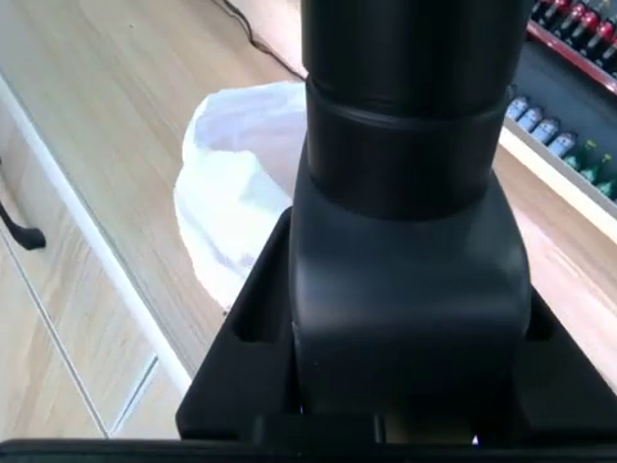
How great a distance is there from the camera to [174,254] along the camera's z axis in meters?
0.32

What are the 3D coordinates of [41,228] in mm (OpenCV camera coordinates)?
(-234, -3, 388)

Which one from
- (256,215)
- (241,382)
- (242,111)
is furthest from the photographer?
(242,111)

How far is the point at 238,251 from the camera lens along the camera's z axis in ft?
0.93

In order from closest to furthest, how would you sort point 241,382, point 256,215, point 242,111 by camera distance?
point 241,382 → point 256,215 → point 242,111

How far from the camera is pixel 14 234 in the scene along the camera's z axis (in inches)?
16.58

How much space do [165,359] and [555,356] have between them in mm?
254

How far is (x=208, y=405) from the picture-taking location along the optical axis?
7.0 cm

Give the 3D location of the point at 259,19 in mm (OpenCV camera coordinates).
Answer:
(-101, -434, 867)

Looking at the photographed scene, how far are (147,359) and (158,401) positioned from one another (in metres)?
0.03

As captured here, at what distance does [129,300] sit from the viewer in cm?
30.1

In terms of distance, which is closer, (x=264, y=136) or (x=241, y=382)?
(x=241, y=382)

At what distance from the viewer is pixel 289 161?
0.48 metres

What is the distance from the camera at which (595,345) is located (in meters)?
0.54

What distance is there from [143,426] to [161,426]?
0.087ft

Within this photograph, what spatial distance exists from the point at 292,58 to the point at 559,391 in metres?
0.84

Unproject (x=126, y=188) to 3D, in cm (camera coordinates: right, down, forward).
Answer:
(-14.2, -3.4, 34.1)

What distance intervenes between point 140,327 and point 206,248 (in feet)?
0.22

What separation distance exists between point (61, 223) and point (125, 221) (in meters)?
0.08

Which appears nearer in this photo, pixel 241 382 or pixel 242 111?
pixel 241 382

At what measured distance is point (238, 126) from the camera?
350mm

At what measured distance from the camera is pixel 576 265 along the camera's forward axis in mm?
547
